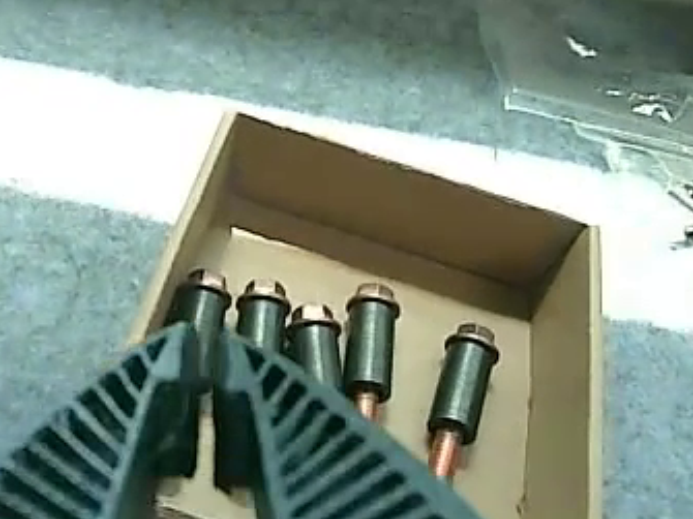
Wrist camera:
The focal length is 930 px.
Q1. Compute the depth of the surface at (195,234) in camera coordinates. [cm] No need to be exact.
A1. Approx. 34cm.

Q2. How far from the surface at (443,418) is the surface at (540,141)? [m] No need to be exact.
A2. Approx. 0.18m.

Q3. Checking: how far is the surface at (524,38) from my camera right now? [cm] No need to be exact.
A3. Approx. 50cm.

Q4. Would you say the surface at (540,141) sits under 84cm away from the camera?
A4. Yes.

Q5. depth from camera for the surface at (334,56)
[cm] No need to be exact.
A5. Approx. 46cm.

